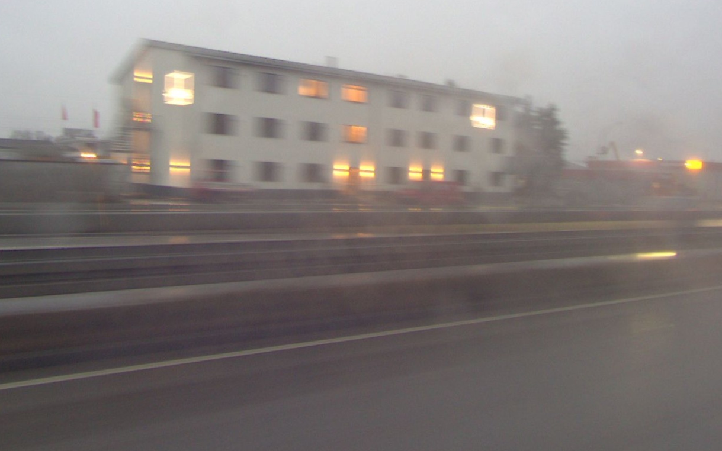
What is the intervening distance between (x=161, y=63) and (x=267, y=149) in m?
9.33

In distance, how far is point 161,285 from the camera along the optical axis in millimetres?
6141

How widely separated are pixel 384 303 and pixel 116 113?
4474 cm

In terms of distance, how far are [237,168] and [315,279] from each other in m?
31.2

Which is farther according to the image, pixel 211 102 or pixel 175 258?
pixel 211 102

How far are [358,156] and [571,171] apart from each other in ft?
126

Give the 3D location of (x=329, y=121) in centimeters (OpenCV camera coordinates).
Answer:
(-239, -731, 4227)

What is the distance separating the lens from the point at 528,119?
60.0 m

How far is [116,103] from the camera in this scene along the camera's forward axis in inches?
1820

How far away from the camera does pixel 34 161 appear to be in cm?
2668

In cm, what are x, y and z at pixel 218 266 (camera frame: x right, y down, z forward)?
(-152, 42, 612)

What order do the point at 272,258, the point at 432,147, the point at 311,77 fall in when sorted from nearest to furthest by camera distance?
the point at 272,258 < the point at 311,77 < the point at 432,147

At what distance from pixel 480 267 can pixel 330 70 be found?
33.9 meters

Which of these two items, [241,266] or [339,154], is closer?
[241,266]

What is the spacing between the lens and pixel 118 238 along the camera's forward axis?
6185 millimetres

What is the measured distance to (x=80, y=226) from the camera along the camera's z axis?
5447mm

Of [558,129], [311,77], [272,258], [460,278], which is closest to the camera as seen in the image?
[272,258]

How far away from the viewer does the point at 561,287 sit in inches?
356

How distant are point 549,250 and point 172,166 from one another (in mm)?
31487

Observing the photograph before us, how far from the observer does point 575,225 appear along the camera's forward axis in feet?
34.8

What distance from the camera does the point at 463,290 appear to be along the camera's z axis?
26.4 feet

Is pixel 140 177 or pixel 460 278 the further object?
pixel 140 177

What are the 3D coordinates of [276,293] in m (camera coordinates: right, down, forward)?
(-1.07, 0.82, 7.34)
